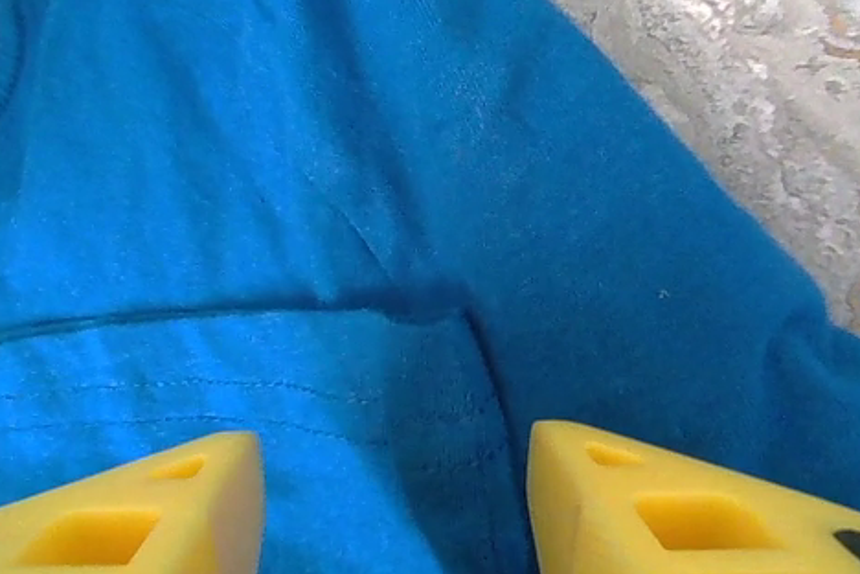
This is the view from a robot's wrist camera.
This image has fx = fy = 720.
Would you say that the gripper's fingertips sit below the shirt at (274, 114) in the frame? yes
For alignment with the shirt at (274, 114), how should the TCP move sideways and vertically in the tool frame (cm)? 2.1 cm to the left and 2.8 cm up
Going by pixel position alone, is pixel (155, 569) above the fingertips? no
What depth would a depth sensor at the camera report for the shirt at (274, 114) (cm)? about 13.1 cm
